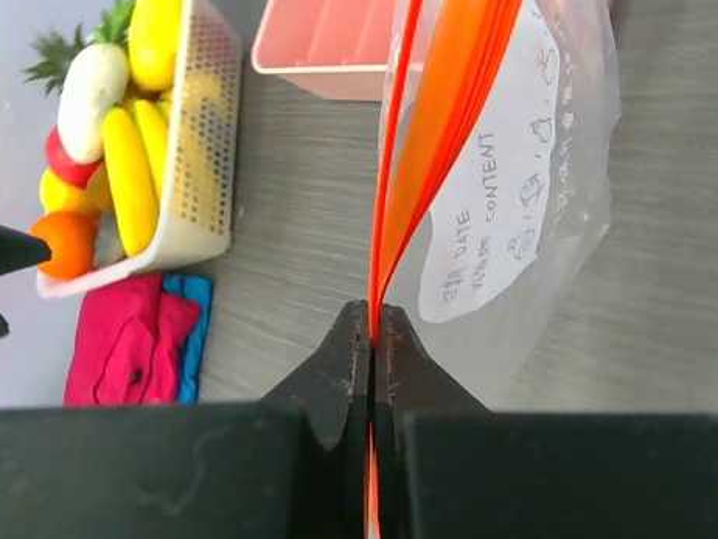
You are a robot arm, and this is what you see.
- deeper of the spot at pixel (x=173, y=500) and the spot at pixel (x=117, y=20): The spot at pixel (x=117, y=20)
- est. distance the spot at pixel (x=460, y=468) to the spot at pixel (x=435, y=441): 0.3cm
- depth to the spot at pixel (x=460, y=468): 3.4cm
- camera range to the spot at pixel (x=345, y=342): 11.6cm
- measured depth of the spot at pixel (x=435, y=441): 3.6cm
- the spot at pixel (x=83, y=275) vs the spot at pixel (x=622, y=202) closest: The spot at pixel (x=622, y=202)
